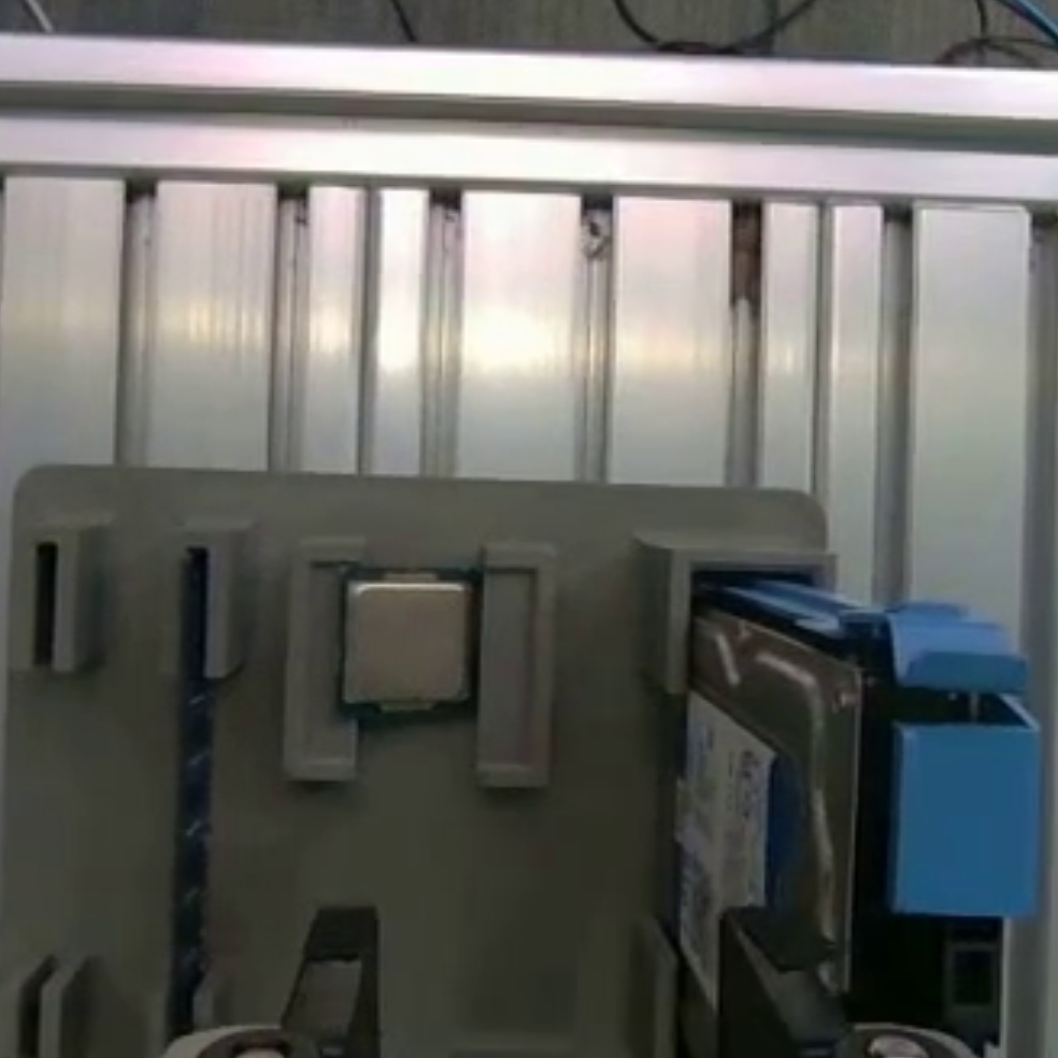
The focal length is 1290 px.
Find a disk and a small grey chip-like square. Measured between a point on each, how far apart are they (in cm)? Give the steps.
Disk: at (753, 811), depth ≈ 23.3 cm
Small grey chip-like square: at (404, 637), depth ≈ 31.6 cm
Gap across the image ≈ 7.1 cm
Depth gap = 31.6 - 23.3 = 8.3 cm
Straight-line distance = √(gap across the image² + depth gap²) = √(7.1² + 8.3²) = 10.9 cm
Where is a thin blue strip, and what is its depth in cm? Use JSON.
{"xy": [195, 782], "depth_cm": 31.0}
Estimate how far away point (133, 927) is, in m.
0.324
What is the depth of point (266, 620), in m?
0.324
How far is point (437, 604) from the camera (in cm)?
31.8
